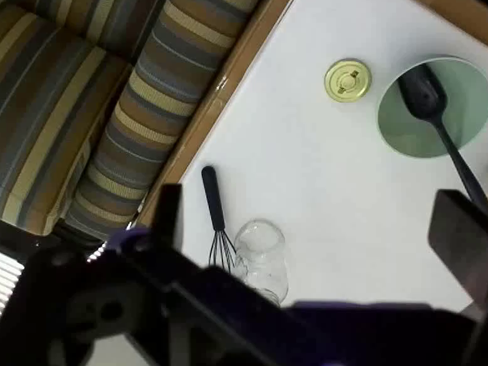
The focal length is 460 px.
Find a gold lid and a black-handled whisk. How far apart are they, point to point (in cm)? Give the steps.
Gold lid: pixel (348, 81), depth ≈ 68.2 cm
Black-handled whisk: pixel (214, 198), depth ≈ 79.8 cm
Difference across the image ≈ 27.6 cm
Depth difference = 79.8 - 68.2 = 11.6 cm
Total distance = sqrt(difference across the image^2 + depth difference^2) = sqrt(27.6^2 + 11.6^2) = 29.9 cm
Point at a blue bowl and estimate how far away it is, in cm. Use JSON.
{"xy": [473, 94], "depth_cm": 63.9}
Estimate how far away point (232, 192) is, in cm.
80.5
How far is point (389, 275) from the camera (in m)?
0.872
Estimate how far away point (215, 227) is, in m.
0.824
